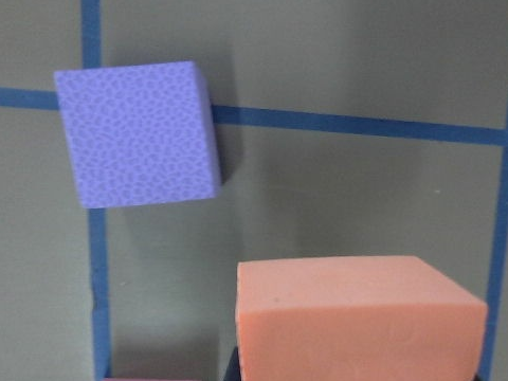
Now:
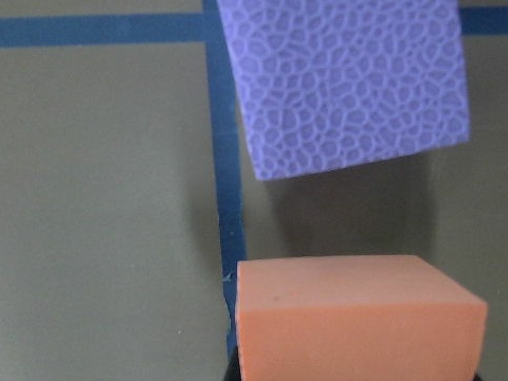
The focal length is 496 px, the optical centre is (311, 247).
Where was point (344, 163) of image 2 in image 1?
[135, 203]
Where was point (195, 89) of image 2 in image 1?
hidden
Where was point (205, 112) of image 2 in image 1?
hidden
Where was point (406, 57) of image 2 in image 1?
[173, 146]
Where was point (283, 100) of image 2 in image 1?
[98, 163]
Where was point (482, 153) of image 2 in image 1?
[278, 203]
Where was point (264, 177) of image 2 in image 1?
[85, 207]
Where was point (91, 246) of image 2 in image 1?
out of view
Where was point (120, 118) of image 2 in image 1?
[25, 155]
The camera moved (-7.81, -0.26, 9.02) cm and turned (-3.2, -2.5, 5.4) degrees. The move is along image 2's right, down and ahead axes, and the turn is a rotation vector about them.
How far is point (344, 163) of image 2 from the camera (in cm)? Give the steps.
Same point in image 1: (135, 203)
Lens distortion: small
Without the rotation = (135, 203) rotated by (3.2, 2.5, -5.4) degrees = (153, 191)
Parallax in x = 153 - 344 = -191 px
Pixels from centre = 153 - 311 = -158 px
Depth = (focal length * move right - pixels from centre * move ahead) / parallax = (496 * (-7.81) - (-158) * 9.02) / (-191) = (-3873.76 - (-1425.16)) / (-191) = -2448.6 / (-191) = 12.8 cm
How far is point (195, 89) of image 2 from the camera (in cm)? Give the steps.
Same point in image 1: hidden, so can't triangulate
Depth by eye: about 18.5 cm
